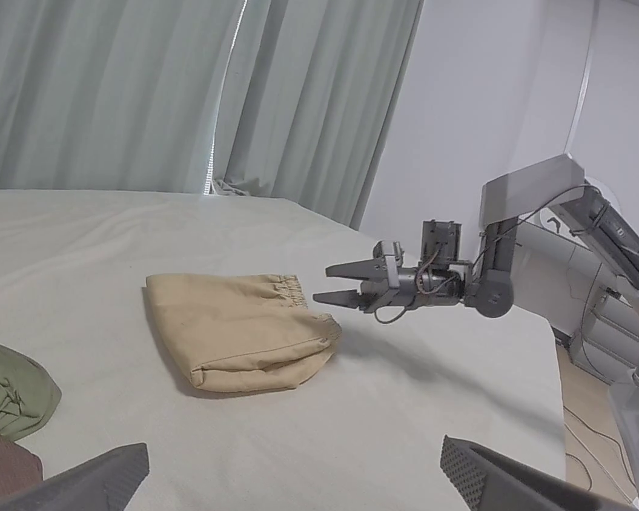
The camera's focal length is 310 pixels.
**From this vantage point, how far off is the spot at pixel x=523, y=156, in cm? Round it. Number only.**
227

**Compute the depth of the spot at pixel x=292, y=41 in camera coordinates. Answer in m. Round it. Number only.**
1.35

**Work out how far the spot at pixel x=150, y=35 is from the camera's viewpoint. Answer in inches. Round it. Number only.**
36

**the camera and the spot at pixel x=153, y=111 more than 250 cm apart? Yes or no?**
no

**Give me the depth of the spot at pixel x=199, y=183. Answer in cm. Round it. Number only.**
135

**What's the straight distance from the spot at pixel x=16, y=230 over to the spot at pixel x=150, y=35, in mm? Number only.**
864

